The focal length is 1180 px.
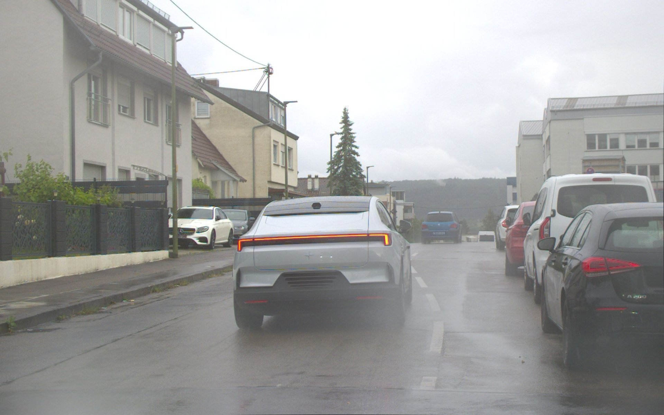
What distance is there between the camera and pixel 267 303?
1267cm

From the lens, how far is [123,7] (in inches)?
1554

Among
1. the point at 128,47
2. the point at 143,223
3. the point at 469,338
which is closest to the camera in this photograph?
the point at 469,338

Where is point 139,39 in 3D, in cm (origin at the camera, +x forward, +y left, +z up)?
(4145, 667, 570)

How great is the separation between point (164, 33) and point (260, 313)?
33.2 metres

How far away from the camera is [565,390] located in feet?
31.1

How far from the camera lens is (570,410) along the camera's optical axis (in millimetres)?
9648

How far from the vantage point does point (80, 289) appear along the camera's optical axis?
2071cm

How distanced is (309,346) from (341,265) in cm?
92

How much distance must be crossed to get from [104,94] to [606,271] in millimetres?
28899

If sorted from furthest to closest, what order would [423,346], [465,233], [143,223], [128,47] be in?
[465,233] > [128,47] > [143,223] > [423,346]

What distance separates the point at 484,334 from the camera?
13094 millimetres

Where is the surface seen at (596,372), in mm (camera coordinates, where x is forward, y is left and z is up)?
(9709, -2188, -1382)

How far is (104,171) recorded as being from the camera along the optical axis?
3752 centimetres

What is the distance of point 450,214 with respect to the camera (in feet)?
178

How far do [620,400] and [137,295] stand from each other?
1221cm

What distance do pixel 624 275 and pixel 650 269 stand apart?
0.69 ft

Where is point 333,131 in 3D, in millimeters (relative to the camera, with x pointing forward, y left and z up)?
(12677, -37, 758)

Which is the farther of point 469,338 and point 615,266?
point 469,338

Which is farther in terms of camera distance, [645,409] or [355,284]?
[355,284]

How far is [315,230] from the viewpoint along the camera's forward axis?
12791 millimetres

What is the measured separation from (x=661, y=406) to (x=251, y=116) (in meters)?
60.5

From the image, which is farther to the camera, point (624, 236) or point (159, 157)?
point (159, 157)
